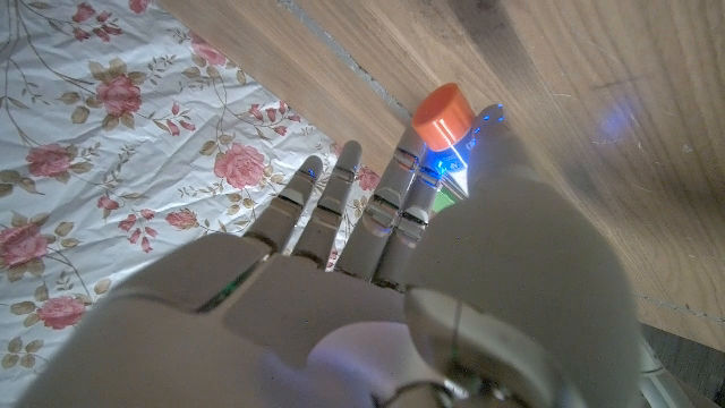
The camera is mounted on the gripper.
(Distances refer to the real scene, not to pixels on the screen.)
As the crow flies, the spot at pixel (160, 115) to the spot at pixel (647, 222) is 0.672 m.
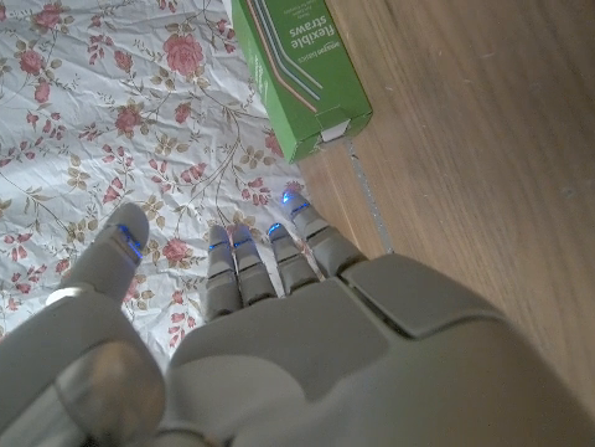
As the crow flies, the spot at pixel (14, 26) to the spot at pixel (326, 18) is 0.709 m.
